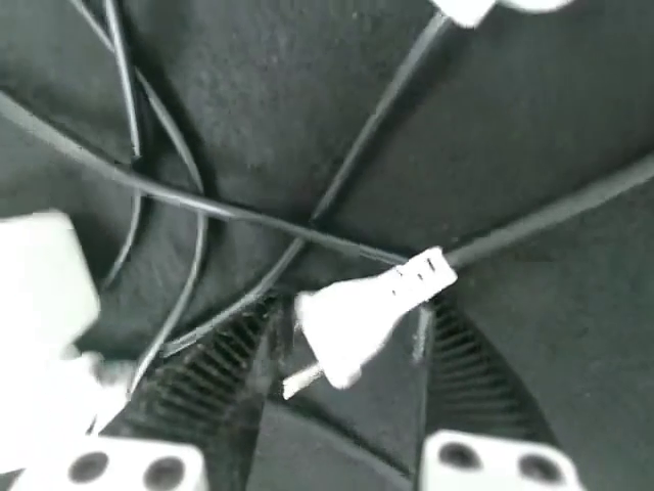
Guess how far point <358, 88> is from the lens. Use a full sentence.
The depth of point <358, 88> is 9.5 centimeters.
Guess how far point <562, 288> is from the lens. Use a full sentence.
The depth of point <562, 288> is 11.6 centimeters.
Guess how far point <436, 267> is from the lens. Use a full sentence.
The depth of point <436, 267> is 10.8 centimeters.
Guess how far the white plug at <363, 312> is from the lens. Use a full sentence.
The depth of the white plug at <363, 312> is 11.0 centimeters.
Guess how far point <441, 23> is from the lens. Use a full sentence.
The depth of point <441, 23> is 8.9 centimeters.
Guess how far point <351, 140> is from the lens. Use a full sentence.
The depth of point <351, 140> is 10.1 centimeters.
